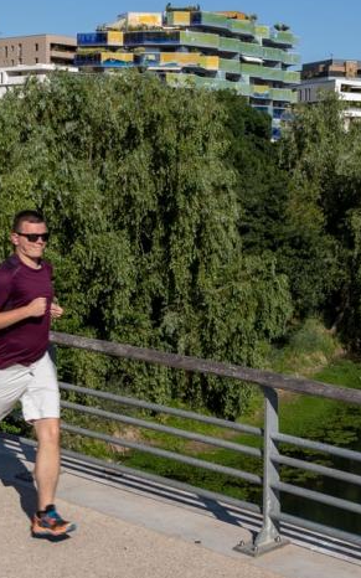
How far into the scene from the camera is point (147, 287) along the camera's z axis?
2611 cm

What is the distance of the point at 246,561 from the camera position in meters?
5.67

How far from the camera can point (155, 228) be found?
1033 inches

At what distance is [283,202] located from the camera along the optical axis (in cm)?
3706

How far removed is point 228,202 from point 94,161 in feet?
11.1

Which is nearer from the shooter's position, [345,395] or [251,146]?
[345,395]

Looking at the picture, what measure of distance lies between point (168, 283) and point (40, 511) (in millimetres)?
20544

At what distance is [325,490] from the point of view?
84.4 feet

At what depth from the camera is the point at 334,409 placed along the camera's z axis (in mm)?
31136

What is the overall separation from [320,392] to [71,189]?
18.6 metres

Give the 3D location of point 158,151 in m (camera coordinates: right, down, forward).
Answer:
(-0.53, -3.27, 25.76)

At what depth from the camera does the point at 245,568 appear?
18.3 feet

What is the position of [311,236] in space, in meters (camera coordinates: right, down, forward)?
(4.44, -1.78, 36.42)

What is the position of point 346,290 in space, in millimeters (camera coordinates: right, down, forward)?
(5715, 68, 37087)

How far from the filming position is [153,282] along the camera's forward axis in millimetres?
25997

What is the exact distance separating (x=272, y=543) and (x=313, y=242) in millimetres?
30979

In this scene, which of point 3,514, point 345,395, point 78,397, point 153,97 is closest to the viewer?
point 345,395

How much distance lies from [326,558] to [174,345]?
815 inches

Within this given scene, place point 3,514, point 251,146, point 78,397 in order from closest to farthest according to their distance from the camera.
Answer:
point 3,514 → point 78,397 → point 251,146

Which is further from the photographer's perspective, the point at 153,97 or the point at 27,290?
the point at 153,97

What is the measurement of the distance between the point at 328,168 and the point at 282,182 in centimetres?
254

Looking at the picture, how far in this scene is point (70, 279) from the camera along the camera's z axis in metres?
23.8

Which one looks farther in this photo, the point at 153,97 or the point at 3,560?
the point at 153,97
